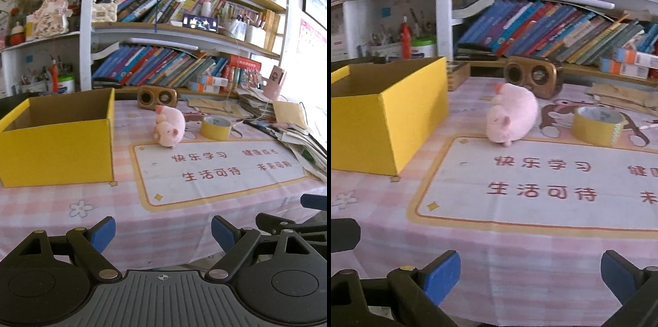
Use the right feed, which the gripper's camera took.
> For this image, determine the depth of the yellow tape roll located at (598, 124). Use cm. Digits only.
42.1
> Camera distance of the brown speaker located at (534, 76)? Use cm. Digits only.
57.8
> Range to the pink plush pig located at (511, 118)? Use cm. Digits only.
38.9
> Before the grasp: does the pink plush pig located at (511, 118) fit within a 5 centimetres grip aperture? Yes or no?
no
